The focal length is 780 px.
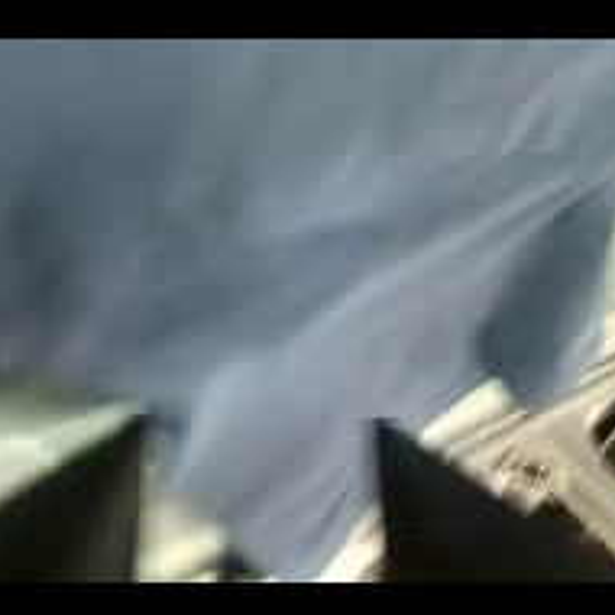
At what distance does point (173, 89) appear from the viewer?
13.1 cm

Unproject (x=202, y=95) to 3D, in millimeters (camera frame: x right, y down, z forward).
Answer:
(-18, -37, 136)

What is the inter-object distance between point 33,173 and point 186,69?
0.031m

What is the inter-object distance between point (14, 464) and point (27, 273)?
0.053 metres

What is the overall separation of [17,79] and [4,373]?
61 mm

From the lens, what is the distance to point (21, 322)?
0.467 feet

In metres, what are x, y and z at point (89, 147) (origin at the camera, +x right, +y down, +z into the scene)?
(-0.036, -0.027, 0.128)

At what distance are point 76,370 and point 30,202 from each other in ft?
0.150

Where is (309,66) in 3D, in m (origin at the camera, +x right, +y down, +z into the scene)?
(0.000, -0.046, 0.148)

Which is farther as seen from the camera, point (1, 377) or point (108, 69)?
point (1, 377)

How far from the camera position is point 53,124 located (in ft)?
0.396

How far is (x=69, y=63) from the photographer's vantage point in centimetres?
11.6

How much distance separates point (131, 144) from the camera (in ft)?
0.435

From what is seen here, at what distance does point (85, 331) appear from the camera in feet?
0.510

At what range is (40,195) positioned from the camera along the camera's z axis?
12.8 centimetres

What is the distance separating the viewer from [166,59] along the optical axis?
0.126 metres

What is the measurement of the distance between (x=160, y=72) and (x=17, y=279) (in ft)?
0.145

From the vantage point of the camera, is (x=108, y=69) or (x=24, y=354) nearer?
(x=108, y=69)

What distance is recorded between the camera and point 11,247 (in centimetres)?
13.1
